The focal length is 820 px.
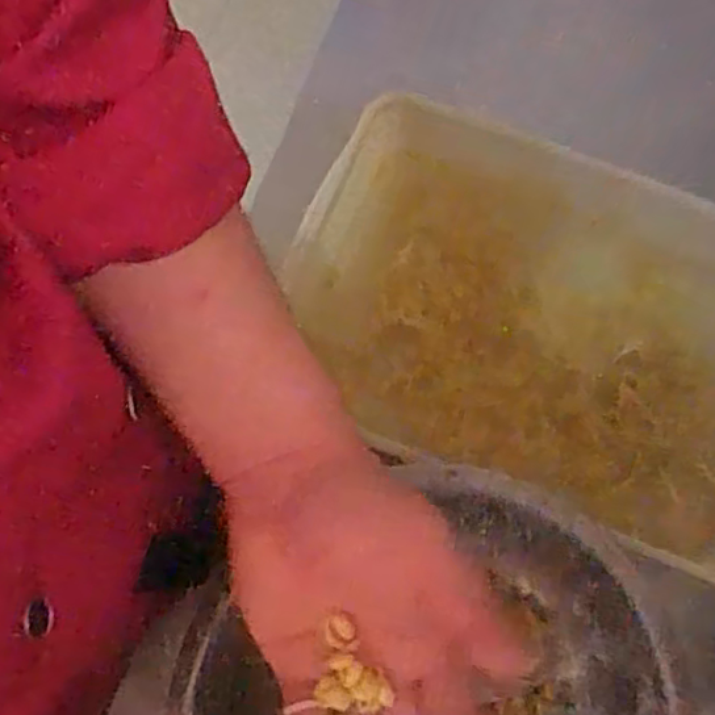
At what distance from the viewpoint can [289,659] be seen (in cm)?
34.2

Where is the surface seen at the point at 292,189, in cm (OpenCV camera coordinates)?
(-4.5, -11.6, 58.5)

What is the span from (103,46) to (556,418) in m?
0.361

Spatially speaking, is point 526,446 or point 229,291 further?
point 526,446

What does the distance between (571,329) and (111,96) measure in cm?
34.3

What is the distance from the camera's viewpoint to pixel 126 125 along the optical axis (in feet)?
0.974

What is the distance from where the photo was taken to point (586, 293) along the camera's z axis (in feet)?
1.764

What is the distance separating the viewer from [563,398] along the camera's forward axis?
0.539m

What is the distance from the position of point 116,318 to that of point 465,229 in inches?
11.04

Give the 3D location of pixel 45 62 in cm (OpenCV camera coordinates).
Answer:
(-10.0, -9.4, 27.6)

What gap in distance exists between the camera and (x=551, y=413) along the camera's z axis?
539 mm

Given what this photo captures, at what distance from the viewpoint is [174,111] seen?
12.34 inches

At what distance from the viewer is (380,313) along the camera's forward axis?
0.548 meters

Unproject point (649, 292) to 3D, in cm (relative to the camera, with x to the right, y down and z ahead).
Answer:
(18.8, -4.2, 52.4)

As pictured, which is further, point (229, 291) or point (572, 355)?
point (572, 355)

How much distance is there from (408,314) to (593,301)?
122 millimetres

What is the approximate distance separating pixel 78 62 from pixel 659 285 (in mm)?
376

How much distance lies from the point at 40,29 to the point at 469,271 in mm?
326

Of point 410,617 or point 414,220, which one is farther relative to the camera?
point 414,220

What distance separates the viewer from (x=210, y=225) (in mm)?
327

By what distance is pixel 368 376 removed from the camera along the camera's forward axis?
545 mm
